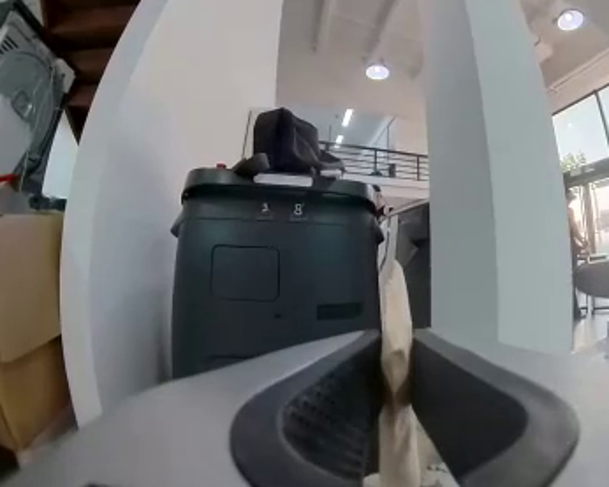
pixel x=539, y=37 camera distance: 9.4 ft
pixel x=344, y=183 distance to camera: 2.0 ft
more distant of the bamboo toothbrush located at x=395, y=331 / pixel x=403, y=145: Pixel x=403, y=145
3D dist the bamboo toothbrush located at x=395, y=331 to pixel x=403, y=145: 22.4 ft
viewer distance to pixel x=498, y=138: 1.1 ft
